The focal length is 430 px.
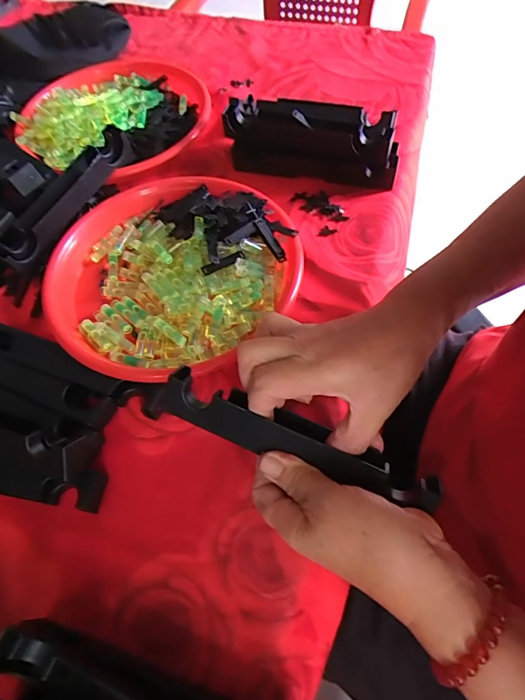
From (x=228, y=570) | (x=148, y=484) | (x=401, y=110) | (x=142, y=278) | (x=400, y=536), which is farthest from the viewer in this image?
(x=401, y=110)

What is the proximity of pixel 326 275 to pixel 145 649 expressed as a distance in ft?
1.157

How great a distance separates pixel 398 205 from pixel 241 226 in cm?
19.5

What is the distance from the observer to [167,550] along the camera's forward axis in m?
0.326

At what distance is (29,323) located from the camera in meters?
0.440

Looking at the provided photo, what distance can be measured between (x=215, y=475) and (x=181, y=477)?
1.13 inches

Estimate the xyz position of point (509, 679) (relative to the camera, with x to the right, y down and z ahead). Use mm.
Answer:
(116, 155, 201)

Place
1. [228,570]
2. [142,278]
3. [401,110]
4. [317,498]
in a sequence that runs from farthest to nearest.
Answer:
1. [401,110]
2. [142,278]
3. [228,570]
4. [317,498]

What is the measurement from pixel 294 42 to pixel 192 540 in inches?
30.20

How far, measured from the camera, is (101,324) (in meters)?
0.410

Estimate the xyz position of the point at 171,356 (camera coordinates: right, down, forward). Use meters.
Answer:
(-0.083, 0.006, 0.391)

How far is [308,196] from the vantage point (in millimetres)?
505

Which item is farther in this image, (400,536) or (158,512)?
(158,512)

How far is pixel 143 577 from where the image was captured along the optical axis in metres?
0.318

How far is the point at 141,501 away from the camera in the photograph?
0.348m

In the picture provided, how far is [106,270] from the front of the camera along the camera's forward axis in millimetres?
466

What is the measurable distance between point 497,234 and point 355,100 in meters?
0.385

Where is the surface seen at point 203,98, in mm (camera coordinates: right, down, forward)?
(-81, -347, 592)

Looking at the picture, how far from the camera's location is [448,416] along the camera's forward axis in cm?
37.6

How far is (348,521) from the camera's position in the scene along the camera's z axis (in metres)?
0.238

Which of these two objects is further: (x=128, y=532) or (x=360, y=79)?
(x=360, y=79)

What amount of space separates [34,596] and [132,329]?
0.232 metres

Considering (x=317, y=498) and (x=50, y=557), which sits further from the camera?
(x=50, y=557)
